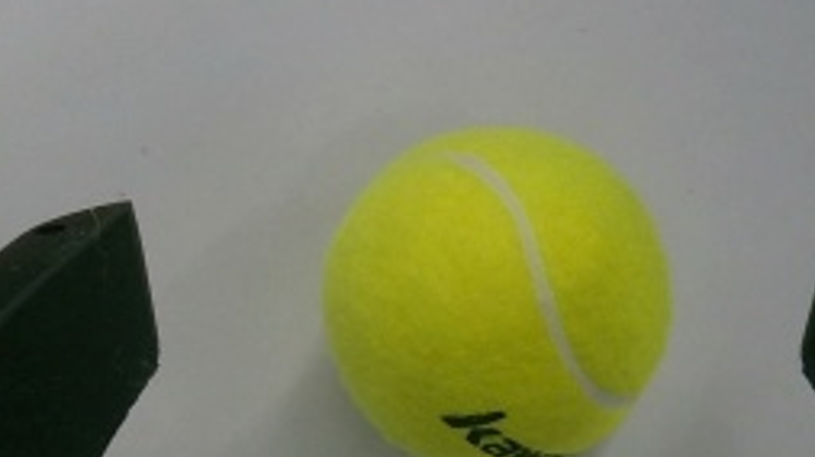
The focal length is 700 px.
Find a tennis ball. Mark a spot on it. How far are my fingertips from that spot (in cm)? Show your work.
Where the fingertips would meet: pixel (465, 263), depth ≈ 10.8 cm
Tennis ball: pixel (497, 300), depth ≈ 10.6 cm
Ahead = object depth - fingertip depth = 10.6 - 10.8 = -0.2 cm
Right of the fingertips ≈ 0.5 cm
Down from the fingertips ≈ 0.6 cm
Total distance = sqrt(ahead^2 + right^2 + down^2) = sqrt((-0.2)^2 + 0.5^2 + 0.6^2) = 0.8 cm
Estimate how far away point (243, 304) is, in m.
0.16
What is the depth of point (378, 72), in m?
0.19
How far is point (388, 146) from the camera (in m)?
0.18
